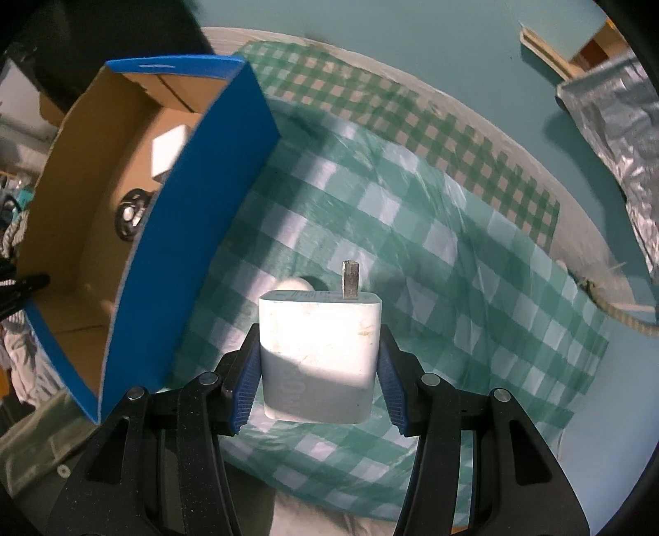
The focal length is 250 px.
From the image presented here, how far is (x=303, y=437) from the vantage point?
21.5 centimetres

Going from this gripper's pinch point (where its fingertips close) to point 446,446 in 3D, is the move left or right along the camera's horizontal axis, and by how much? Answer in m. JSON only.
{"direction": "right", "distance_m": 0.031}

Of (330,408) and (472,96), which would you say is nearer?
(330,408)

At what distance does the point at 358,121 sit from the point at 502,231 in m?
0.479

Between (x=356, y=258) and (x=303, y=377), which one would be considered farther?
(x=356, y=258)

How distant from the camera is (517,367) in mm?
202

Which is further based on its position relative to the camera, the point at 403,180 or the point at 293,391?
the point at 403,180

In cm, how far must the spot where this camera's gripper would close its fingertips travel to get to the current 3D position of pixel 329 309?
3.6

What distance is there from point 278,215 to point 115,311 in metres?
0.158

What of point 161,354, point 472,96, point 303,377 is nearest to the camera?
point 303,377

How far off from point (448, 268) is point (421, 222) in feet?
0.162

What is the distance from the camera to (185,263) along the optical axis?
0.183 m

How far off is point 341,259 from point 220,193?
0.380 feet

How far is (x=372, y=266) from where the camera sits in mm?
218

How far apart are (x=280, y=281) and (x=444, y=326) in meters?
0.157

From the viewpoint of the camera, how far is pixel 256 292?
8.81 inches

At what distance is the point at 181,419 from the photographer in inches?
2.16

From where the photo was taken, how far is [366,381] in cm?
10.1

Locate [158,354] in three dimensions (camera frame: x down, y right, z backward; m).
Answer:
(0.080, -0.147, -0.190)

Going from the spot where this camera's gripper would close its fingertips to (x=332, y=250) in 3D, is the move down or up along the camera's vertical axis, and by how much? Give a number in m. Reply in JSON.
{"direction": "up", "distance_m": 0.051}

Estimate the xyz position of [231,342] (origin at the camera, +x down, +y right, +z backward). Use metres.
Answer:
(0.071, -0.083, -0.223)

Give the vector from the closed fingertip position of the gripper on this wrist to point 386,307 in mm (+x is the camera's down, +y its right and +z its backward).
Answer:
(-1, 58, -87)

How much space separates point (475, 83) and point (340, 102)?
1.171 ft

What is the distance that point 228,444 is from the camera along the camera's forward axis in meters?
0.218

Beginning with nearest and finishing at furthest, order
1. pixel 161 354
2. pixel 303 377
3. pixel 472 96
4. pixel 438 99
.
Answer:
pixel 303 377 → pixel 161 354 → pixel 472 96 → pixel 438 99

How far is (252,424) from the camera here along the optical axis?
21.9 centimetres

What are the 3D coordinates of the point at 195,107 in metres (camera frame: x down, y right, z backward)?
(-0.179, -0.139, -0.219)
